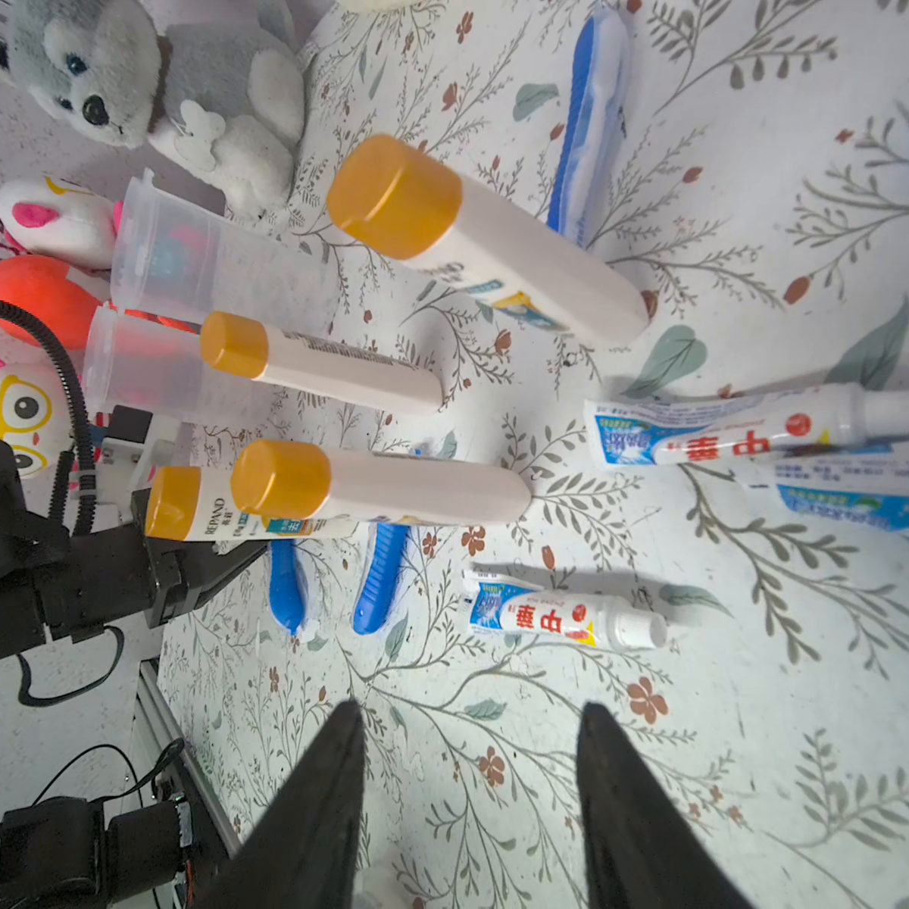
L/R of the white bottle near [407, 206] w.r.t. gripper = left
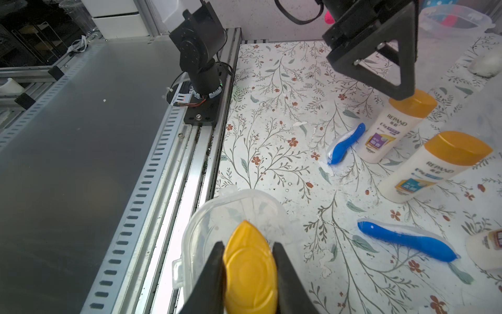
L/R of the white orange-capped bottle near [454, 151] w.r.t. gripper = right
